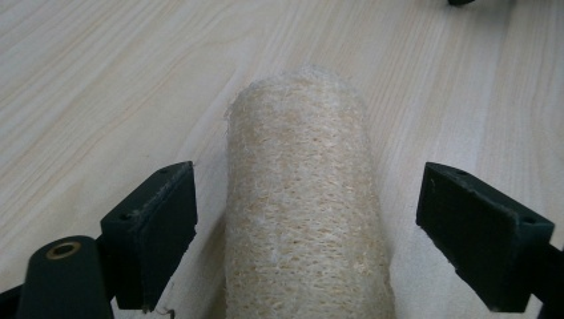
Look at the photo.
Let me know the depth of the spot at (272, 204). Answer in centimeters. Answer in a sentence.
The estimated depth of the spot at (272, 204) from the camera is 7.3 cm.
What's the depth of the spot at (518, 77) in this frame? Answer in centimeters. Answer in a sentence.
The depth of the spot at (518, 77) is 15.4 cm.
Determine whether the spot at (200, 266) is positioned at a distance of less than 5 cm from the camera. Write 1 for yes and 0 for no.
0
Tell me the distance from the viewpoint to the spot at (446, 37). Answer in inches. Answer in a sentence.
The spot at (446, 37) is at a depth of 6.5 in.
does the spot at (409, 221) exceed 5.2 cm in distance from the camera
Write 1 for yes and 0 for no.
1
